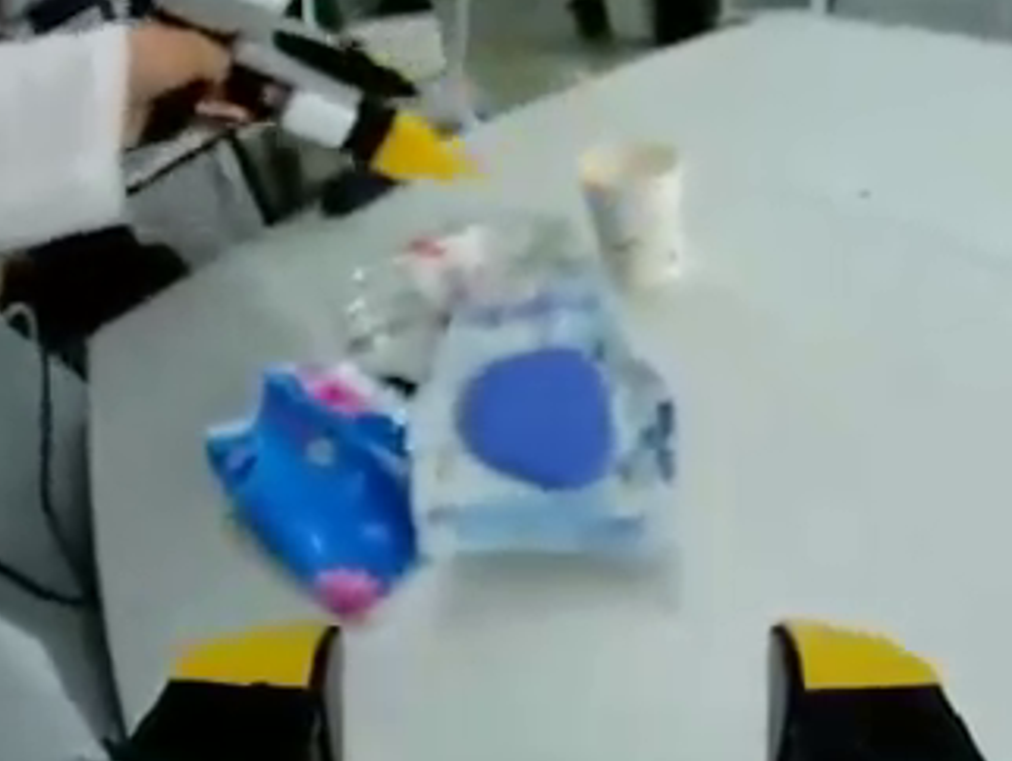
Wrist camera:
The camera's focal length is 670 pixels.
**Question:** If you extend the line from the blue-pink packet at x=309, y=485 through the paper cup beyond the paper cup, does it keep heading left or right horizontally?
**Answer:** right

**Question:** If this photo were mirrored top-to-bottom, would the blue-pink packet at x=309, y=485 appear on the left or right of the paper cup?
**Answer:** left

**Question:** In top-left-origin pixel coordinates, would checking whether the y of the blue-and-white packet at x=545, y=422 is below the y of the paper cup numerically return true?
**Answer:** no

